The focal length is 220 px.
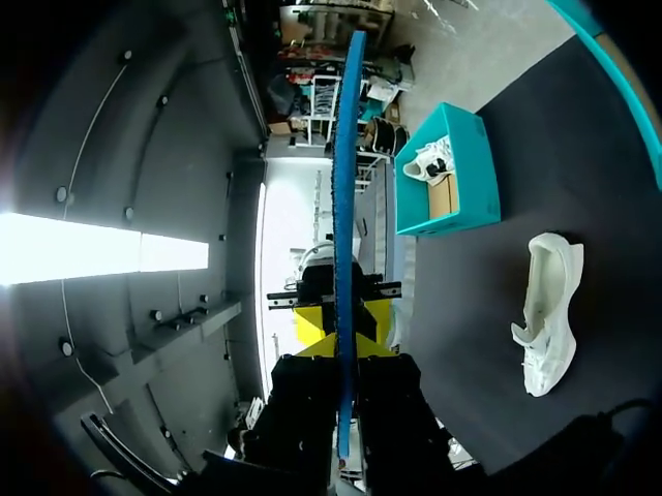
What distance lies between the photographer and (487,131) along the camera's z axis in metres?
0.417

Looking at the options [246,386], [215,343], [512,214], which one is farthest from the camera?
[246,386]

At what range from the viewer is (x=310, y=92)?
8.863 feet

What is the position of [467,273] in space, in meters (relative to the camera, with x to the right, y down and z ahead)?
(0.341, 0.055, 0.554)

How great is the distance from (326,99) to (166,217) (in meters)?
3.103

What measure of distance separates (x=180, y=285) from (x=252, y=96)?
12.008ft

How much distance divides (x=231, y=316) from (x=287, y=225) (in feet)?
7.865

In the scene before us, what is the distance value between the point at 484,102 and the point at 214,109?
4.060m

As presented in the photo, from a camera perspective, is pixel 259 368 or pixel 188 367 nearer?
pixel 188 367

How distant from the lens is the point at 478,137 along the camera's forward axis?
0.416m

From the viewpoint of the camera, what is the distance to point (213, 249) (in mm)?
3984

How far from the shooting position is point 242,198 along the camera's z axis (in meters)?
4.624

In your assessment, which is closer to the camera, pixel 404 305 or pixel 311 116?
pixel 404 305

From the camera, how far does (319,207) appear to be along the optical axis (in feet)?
13.525

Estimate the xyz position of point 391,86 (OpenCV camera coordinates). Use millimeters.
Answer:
(646, -2469, 2444)

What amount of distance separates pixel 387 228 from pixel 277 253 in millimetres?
3921

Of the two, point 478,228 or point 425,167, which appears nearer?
point 478,228

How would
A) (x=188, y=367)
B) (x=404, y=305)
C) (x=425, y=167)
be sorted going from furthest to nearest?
(x=188, y=367) → (x=404, y=305) → (x=425, y=167)

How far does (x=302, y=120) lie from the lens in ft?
12.430

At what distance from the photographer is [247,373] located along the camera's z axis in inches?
179.25

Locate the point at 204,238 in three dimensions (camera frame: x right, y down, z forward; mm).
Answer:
(-2792, -314, 3574)

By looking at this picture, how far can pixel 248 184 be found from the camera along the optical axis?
4.646 m

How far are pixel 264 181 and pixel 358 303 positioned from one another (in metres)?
5.275
